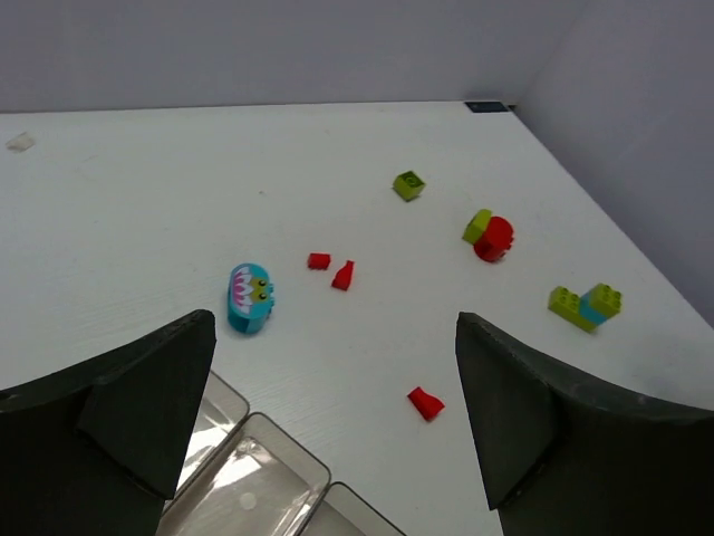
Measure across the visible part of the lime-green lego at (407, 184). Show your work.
Real size ≈ 3.9 cm
Opposite edges: (399, 175), (418, 195)
Size in pixels = √((418 - 399)² + (195 - 175)²) = 28 px
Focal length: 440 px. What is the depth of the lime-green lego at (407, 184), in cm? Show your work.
Depth = focal length × real size / size in pixels = 440 × 3.9 / 28 = 61.3 cm
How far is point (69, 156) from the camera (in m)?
0.488
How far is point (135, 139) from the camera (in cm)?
53.3
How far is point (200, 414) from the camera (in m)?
0.374
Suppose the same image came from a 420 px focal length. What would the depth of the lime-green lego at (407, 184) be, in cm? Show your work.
Depth = focal length × real size / size in pixels = 420 × 3.9 / 28 = 58.5 cm
